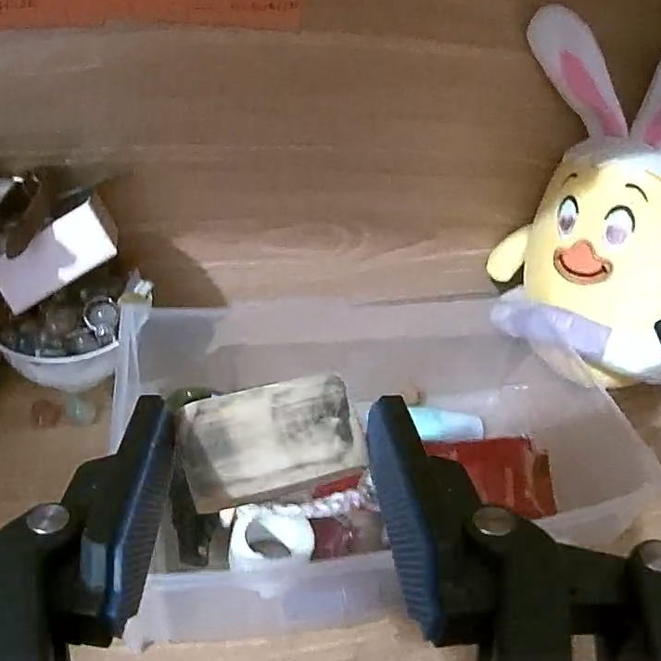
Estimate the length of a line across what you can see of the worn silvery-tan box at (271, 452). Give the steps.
Real size: about 2.6 cm
Edge pixels: (257, 386), (281, 500)
Size in the image = sqrt((281 - 257)^2 + (500 - 386)^2) = 116 px
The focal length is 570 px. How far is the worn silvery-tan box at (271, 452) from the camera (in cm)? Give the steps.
Depth = focal length * real size / size in the image = 570 * 2.6 / 116 = 12.8 cm
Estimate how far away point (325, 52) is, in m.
0.348
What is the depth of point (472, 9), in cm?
34.8
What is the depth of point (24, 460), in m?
0.295
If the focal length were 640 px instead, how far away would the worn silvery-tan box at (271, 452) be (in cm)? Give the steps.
Depth = focal length * real size / size in the image = 640 * 2.6 / 116 = 14.3 cm
